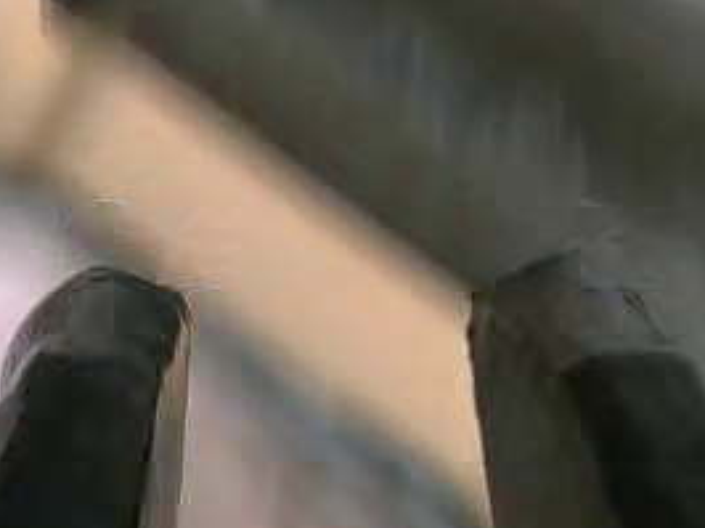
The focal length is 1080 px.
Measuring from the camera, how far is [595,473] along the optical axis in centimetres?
7.0

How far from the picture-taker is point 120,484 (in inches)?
2.50

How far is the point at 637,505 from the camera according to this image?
0.067 meters

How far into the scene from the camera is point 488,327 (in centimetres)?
9.5

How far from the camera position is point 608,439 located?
70 mm

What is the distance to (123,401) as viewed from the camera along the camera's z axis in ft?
0.227

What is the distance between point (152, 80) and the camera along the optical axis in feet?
1.464
